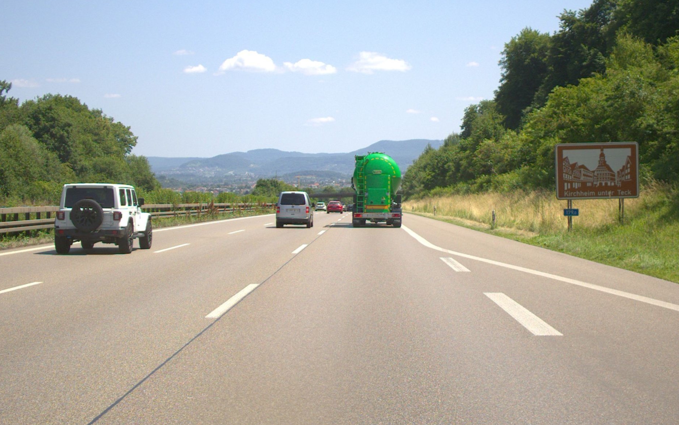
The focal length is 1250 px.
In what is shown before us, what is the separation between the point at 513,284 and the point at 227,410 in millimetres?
13169

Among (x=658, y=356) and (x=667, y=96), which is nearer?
(x=658, y=356)

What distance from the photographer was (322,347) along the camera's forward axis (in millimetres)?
12636

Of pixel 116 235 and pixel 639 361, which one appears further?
pixel 116 235

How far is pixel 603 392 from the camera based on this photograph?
32.0 ft

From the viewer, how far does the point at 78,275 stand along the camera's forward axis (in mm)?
23765

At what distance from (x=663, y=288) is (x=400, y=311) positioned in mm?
6455

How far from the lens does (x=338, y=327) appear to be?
1460 cm

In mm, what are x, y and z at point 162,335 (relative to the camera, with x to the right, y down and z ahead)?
(-1944, 1338, 13719)

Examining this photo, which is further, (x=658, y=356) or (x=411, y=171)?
(x=411, y=171)

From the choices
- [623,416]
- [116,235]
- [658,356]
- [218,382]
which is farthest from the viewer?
[116,235]

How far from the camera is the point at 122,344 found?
1282cm

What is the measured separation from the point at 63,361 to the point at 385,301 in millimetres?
7355

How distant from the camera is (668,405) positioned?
9.18 meters

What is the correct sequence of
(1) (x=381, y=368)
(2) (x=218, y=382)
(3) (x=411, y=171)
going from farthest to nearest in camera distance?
(3) (x=411, y=171) → (1) (x=381, y=368) → (2) (x=218, y=382)

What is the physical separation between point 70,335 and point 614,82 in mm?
61361

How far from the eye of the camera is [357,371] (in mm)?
10915

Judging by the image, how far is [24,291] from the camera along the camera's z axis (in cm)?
1982

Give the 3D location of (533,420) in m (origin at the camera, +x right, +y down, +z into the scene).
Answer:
(1.32, 1.41, 8.51)

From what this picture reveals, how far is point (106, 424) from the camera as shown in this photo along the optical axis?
8.29 meters

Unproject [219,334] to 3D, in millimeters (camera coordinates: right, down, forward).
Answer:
(-1338, 1340, 13857)

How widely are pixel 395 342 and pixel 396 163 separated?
50.4m

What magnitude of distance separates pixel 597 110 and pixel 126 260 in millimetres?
45264
